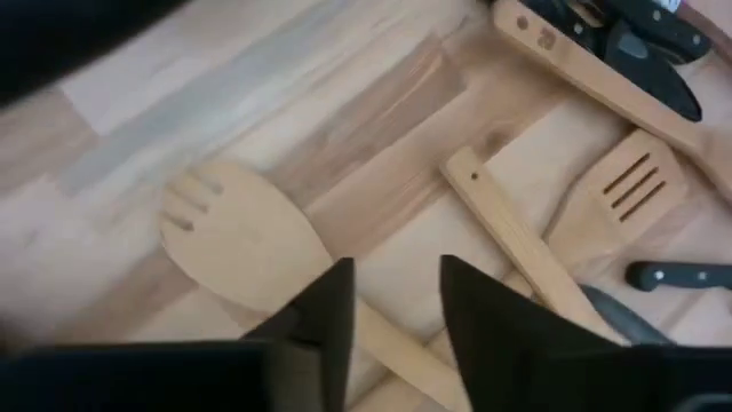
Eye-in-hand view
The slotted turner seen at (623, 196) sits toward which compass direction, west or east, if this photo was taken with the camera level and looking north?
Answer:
east
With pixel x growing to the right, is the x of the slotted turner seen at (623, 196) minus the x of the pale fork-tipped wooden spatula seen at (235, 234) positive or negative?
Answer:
positive
